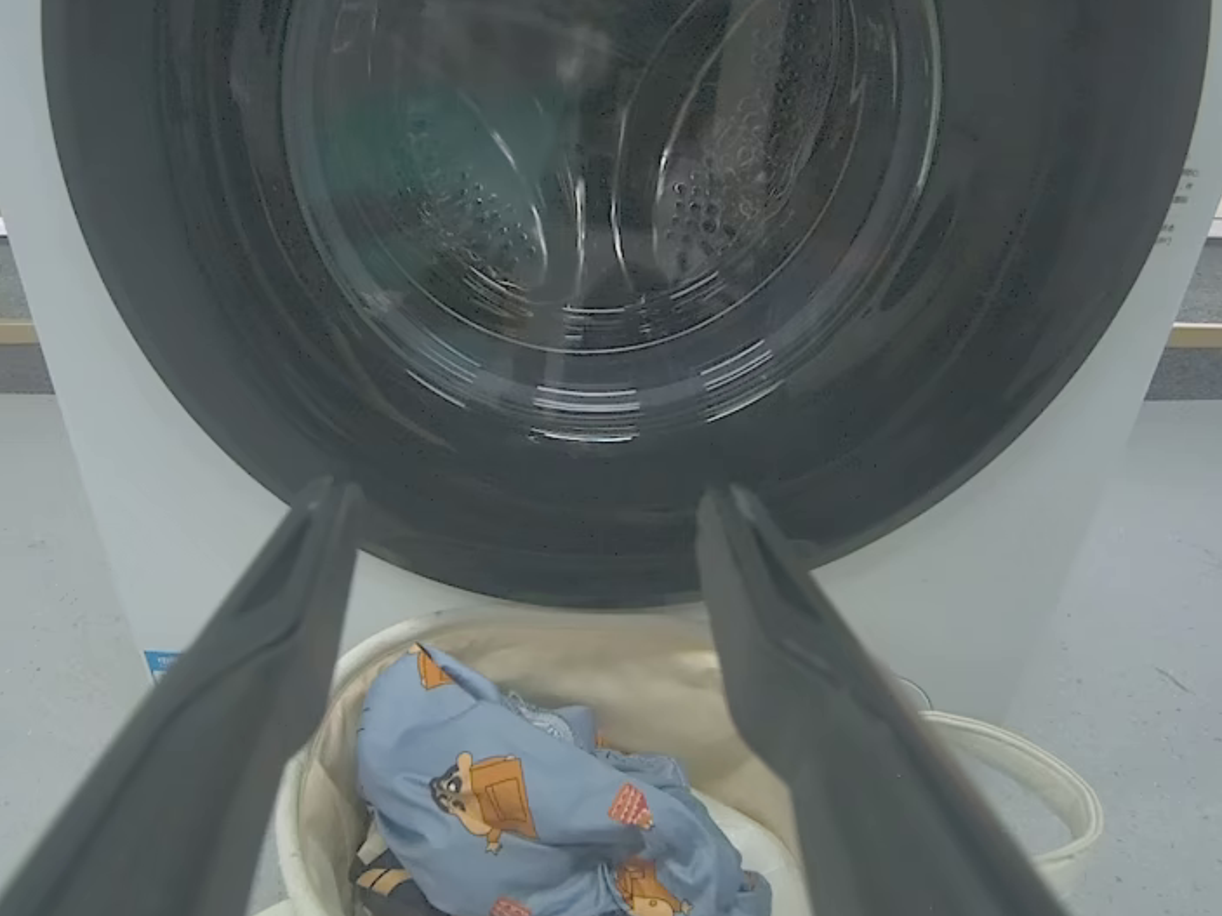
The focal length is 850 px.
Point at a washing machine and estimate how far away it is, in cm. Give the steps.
Location: (614, 155)
Opposite edges: (18, 261), (1193, 261)
Apparent size = 1193 - 18 = 1175 px
Real size: about 59.9 cm
Distance from the camera = focal length * real size / apparent size = 850 * 59.9 / 1175 = 43.3 cm
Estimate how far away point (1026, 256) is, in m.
0.39
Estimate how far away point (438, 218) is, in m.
0.46
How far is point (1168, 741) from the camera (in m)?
0.70
